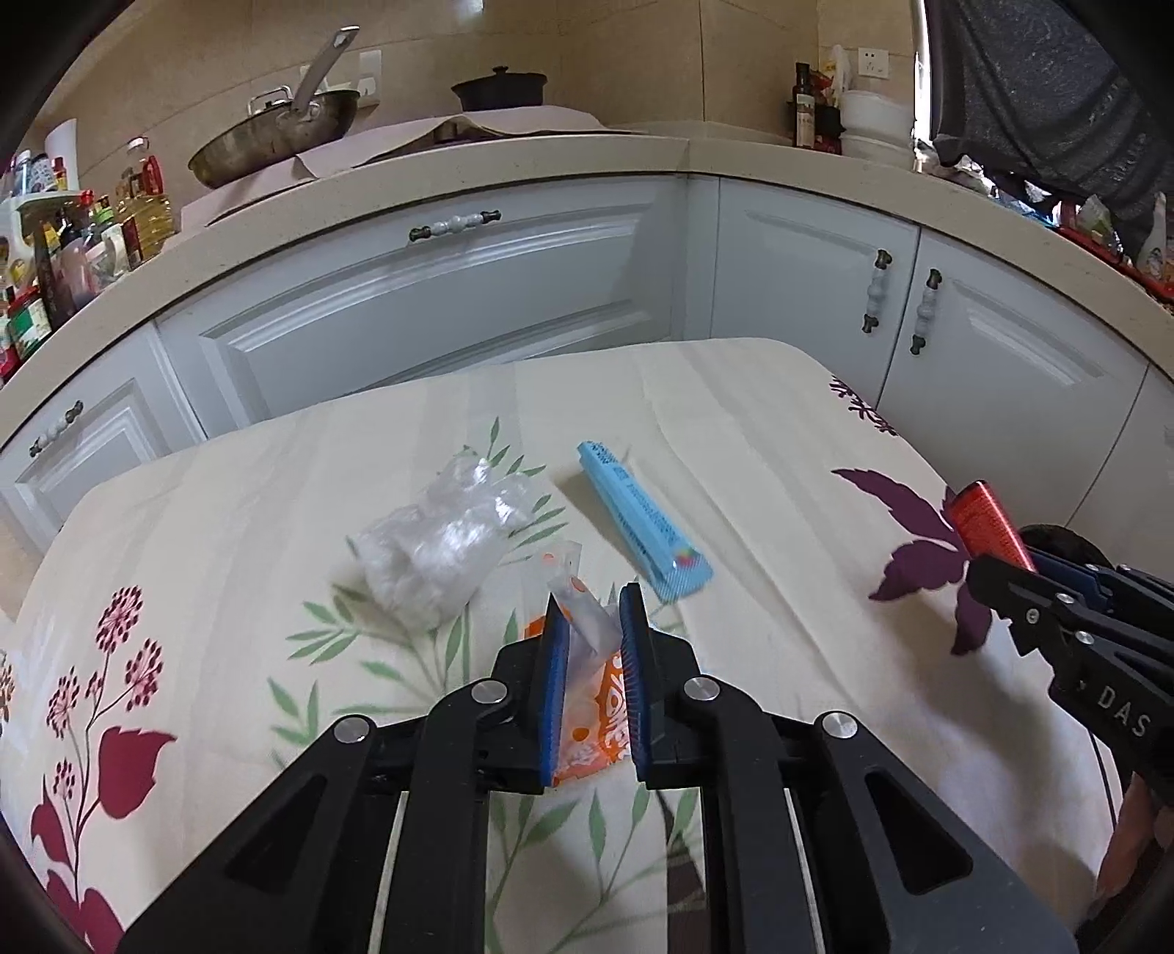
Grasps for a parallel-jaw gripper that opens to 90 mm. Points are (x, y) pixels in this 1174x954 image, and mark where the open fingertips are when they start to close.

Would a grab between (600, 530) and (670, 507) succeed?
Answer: Yes

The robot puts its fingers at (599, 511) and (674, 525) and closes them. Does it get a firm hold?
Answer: No

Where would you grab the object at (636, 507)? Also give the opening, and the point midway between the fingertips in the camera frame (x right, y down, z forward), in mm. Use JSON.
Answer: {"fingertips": [[562, 545], [677, 474]], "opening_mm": 67, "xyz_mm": [14, 6, 199]}

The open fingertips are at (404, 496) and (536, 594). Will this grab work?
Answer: Yes

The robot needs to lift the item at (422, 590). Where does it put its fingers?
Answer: [[412, 493], [495, 635]]

